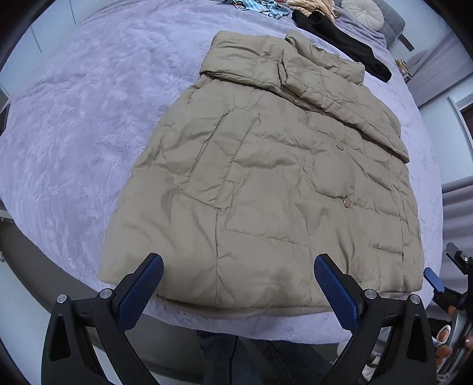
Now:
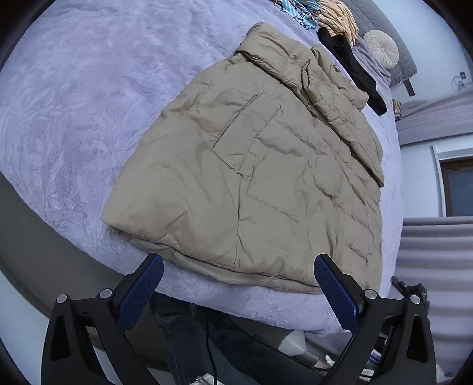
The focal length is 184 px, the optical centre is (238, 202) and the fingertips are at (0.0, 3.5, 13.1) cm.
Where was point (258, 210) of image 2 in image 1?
[240, 243]
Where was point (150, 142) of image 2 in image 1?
[122, 205]
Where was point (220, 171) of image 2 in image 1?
[191, 213]
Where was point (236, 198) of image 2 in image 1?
[212, 237]
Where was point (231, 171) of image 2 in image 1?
[208, 208]
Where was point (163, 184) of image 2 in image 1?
[132, 244]
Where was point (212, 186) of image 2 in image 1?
[183, 232]
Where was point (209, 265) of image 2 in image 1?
[192, 305]
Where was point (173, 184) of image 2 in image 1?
[140, 242]
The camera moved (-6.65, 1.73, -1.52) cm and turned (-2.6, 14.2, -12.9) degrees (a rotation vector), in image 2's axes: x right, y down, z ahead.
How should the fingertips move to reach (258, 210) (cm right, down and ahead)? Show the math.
In image 1: (240, 243)
Lens distortion: small
Without the rotation = (240, 243) rotated by (2.6, -14.2, 12.9) degrees = (185, 230)
Disparity in x = 185 - 258 = -73 px
Pixels from centre = 185 - 238 = -53 px
Depth = (focal length * move right - pixels from centre * move ahead) / disparity = (184 * (-6.65) - (-53) * (-1.52)) / (-73) = (-1223.6 - 80.56) / (-73) = -1304.16 / (-73) = 17.9 cm
Right of the camera = (x - centre x) * depth / focal length = (258 - 238) * 17.9 / 184 = 1.9 cm
Down from the camera = (y - centre y) * depth / focal length = (210 - 202) * 17.9 / 184 = 0.8 cm
Offset = (right, down, depth) - fingertips = (1.9, 0.8, 17.9) - (0.0, 3.5, 13.1) = (1.9, -2.7, 4.8) cm
Is that point where the fingertips would close? no
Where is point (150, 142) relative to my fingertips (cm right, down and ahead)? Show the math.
In image 1: (122, 205)
Lens distortion: too large to triangulate
Depth by eye: about 12.8 cm
Right of the camera: about -6.9 cm
Down from the camera: about -4.7 cm
Offset = (right, down, depth) - fingertips = (-6.9, -4.7, 12.8) - (0.0, 3.5, 13.1) = (-6.9, -8.2, -0.3) cm
Is that point where the fingertips would close? no
